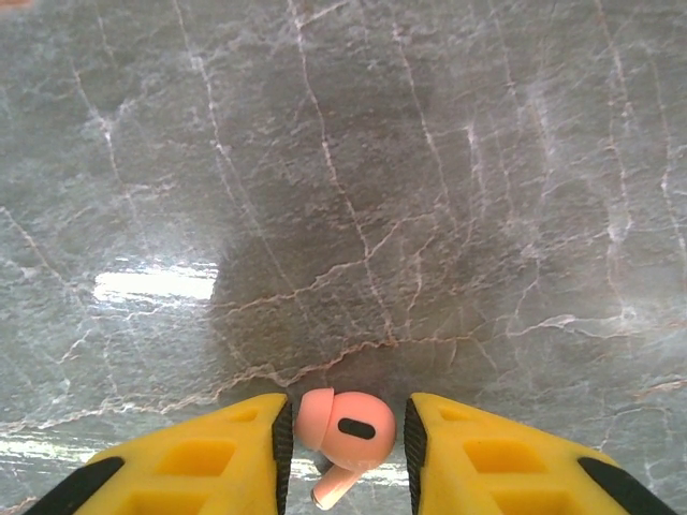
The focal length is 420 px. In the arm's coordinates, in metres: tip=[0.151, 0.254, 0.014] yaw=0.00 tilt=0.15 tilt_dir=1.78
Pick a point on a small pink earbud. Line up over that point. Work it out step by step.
Small pink earbud: pixel (349, 426)
Going straight down, the gripper lands at: (349, 411)
Error right in the picture ≈ 0.000 m
Error up in the picture ≈ 0.001 m
Picture right, in the arm's axes = (cos(yaw), sin(yaw)) = (cos(0.00), sin(0.00)) = (1.000, 0.000)
Picture up, in the arm's axes = (-sin(yaw), cos(yaw)) = (0.000, 1.000)
Move = error right * picture right + error up * picture up = 0.000 * (1.000, 0.000) + 0.001 * (0.000, 1.000) = (0.000, 0.001) m
Goal = tip + move = (0.151, 0.254) + (0.000, 0.001) = (0.151, 0.255) m
Distance to move = sqrt(0.000^2 + 0.001^2) = 0.001 m
Lined up before the move (within 0.02 m)? 0.001 < 0.02, so yes
